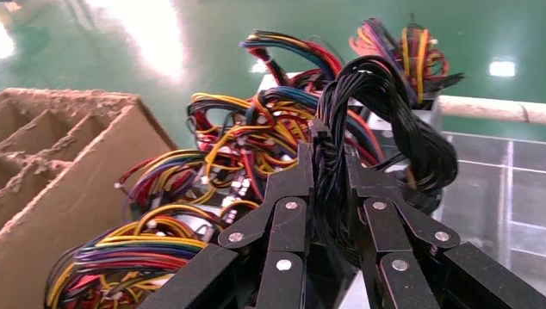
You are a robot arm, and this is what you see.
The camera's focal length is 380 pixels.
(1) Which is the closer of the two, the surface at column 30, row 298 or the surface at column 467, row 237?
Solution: The closer one is the surface at column 30, row 298.
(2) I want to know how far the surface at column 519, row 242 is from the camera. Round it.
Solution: 40 centimeters from the camera.
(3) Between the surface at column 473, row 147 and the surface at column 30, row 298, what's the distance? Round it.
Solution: roughly 53 centimeters
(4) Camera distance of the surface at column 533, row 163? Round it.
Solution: Around 46 centimeters.
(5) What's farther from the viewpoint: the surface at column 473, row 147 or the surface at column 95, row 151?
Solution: Looks like the surface at column 473, row 147.
